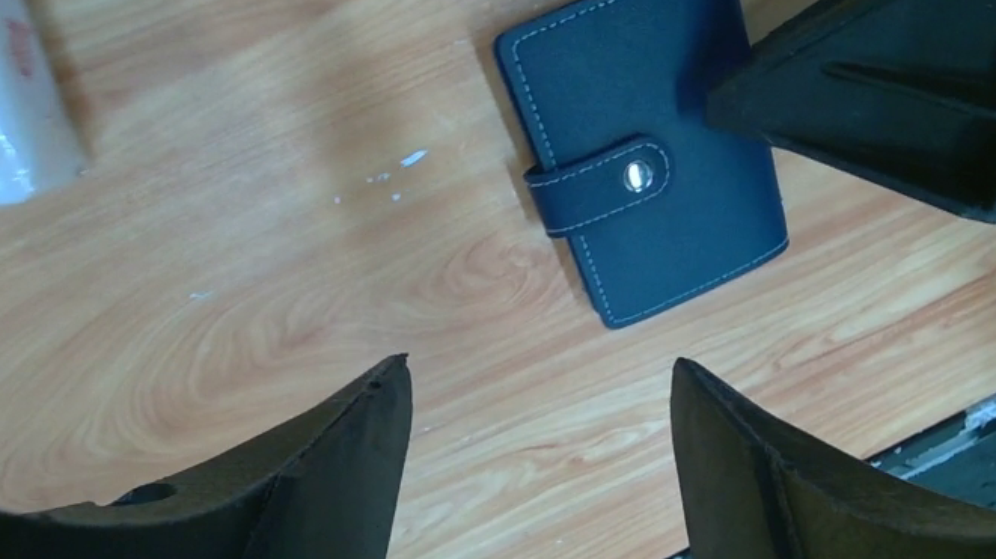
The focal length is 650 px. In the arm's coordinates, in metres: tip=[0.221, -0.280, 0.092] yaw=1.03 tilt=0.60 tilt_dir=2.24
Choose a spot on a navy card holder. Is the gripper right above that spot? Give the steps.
Navy card holder: at (651, 186)
Going straight down, the gripper lands at: (483, 268)
Offset right in the picture ≈ 0.050 m
Offset up in the picture ≈ 0.031 m
Picture right, in the arm's axes = (cos(yaw), sin(yaw)) = (cos(1.03), sin(1.03)) = (0.515, 0.857)
Picture up, in the arm's axes = (-sin(yaw), cos(yaw)) = (-0.857, 0.515)
Move = offset right * picture right + offset up * picture up = 0.050 * (0.515, 0.857) + 0.031 * (-0.857, 0.515) = (-0.001, 0.059) m
Goal = tip + move = (0.221, -0.280) + (-0.001, 0.059) = (0.220, -0.221) m
Length of the move = sqrt((-0.001)^2 + 0.059^2) = 0.059 m
Lined up (within 0.02 m)? 0.059 >= 0.02, so no
